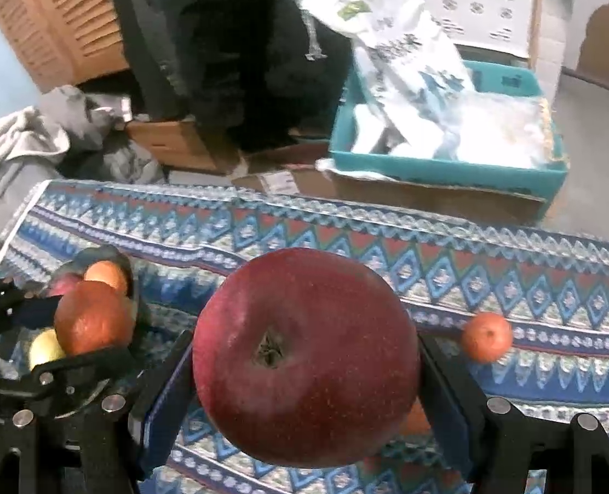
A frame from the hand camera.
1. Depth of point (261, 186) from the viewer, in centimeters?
75.9
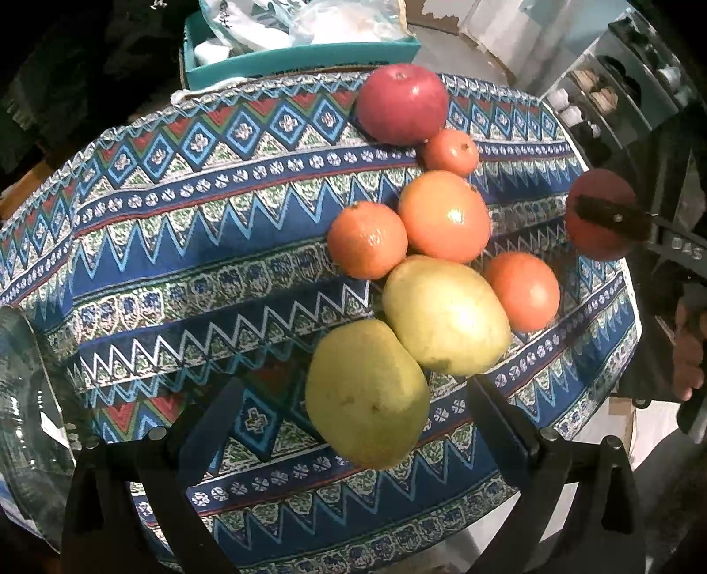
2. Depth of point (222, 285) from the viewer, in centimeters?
15.6
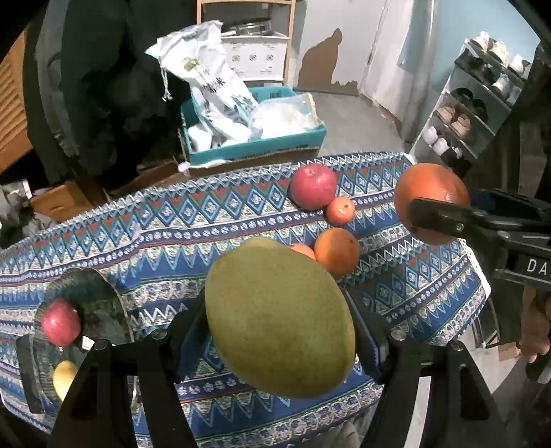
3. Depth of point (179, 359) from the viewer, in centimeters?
6.1
